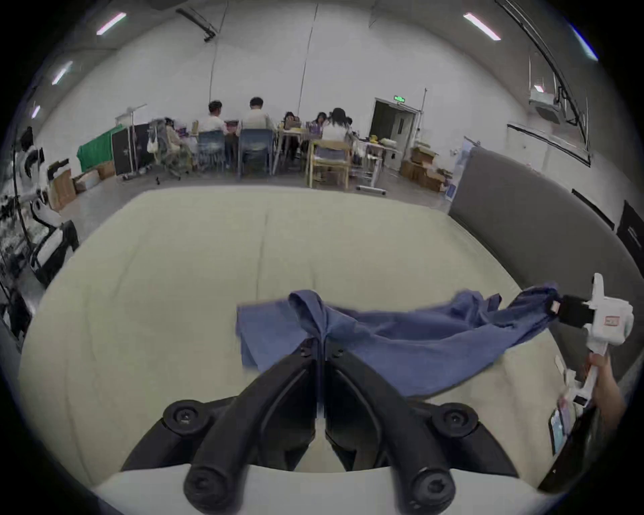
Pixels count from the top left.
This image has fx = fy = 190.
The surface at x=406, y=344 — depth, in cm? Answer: 24.7 cm.
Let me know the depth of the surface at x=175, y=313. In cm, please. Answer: 30.3 cm.
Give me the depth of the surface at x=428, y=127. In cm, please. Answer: 465.3 cm.
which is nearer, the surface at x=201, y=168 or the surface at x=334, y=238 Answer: The surface at x=334, y=238.
